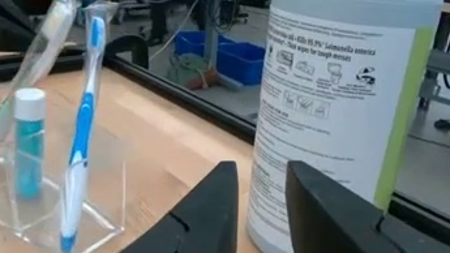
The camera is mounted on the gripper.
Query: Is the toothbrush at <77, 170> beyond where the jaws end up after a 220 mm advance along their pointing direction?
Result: No.
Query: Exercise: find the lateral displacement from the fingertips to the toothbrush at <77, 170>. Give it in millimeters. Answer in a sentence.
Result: The arm's lateral step to align the jaws with the toothbrush at <77, 170> is 98 mm to the left.
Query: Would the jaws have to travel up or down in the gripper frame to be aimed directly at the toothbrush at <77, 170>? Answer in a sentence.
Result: In the gripper's own frame, the vertical direction toward the toothbrush at <77, 170> is down.
